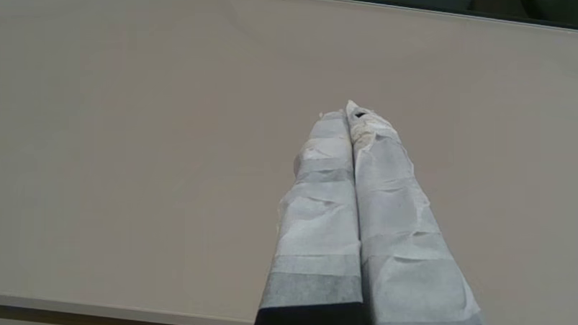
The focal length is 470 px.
Find the distance between the point at (72, 38) and the camera. I need it in cm.
The camera is 33.6 cm from the point at (72, 38).

Which is closest to the camera between the point at (173, 158) and the point at (508, 287)?
The point at (508, 287), by the look of it.

Between the point at (173, 158) and the point at (219, 51), how far is it, in cm?
~9.5 cm

For this image, is the point at (151, 262) less than 40 cm away from the camera? True or false?
true

What's the spatial distance between the point at (508, 287) and the point at (558, 51), in cm?
Around 20.7 cm.

Compare the point at (439, 143) with the point at (558, 51): which one is closer to the camera?
The point at (439, 143), by the look of it.

In the actual world, the point at (72, 38) is how far from the point at (439, 143), in cm?
Around 26.6 cm, point to point.

